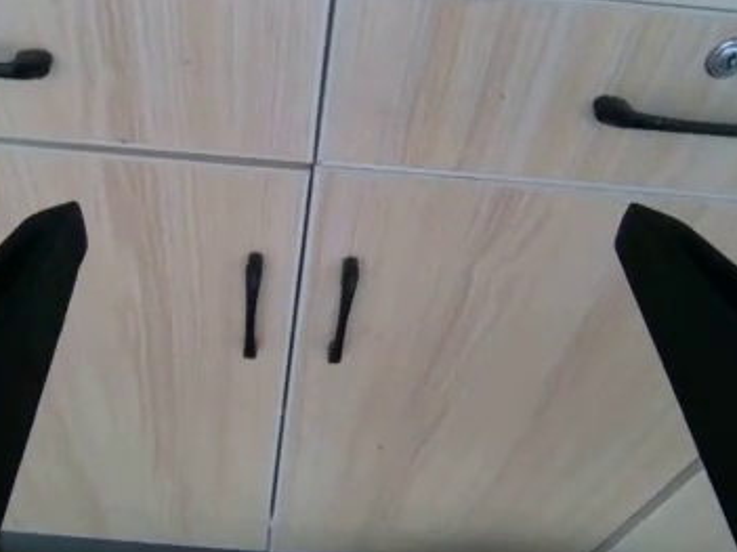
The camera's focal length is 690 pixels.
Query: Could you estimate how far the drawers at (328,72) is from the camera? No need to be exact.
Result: 39 cm
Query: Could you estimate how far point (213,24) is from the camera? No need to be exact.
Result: 36 cm
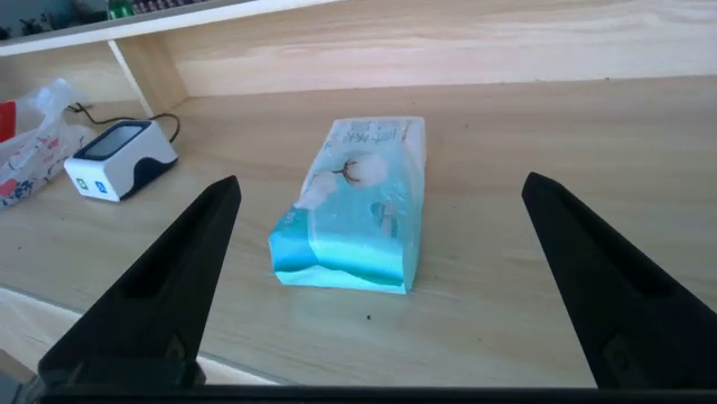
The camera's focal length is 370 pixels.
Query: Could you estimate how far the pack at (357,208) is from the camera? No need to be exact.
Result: 29 cm
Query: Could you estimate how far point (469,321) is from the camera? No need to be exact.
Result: 26 cm
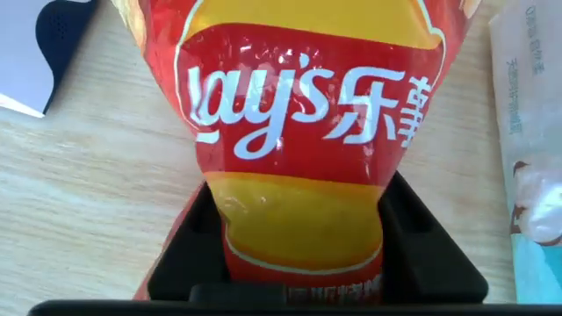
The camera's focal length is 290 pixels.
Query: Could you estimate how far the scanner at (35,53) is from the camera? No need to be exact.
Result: 17 cm
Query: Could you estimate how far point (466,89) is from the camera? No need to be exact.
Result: 21 cm
